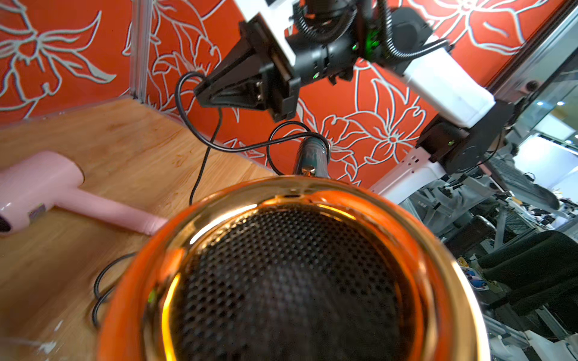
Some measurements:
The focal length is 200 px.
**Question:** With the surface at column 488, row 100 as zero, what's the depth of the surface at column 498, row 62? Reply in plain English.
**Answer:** The front-to-back separation from the surface at column 488, row 100 back to the surface at column 498, row 62 is 23.2 cm.

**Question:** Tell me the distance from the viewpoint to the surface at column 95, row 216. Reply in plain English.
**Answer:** The surface at column 95, row 216 sits 35.2 cm from the camera.

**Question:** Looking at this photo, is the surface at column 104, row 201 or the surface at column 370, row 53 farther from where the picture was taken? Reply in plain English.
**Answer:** Out of the surface at column 104, row 201 and the surface at column 370, row 53, the one further from the camera is the surface at column 104, row 201.

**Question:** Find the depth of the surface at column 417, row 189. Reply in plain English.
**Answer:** In this image, the depth of the surface at column 417, row 189 is roughly 44.6 cm.

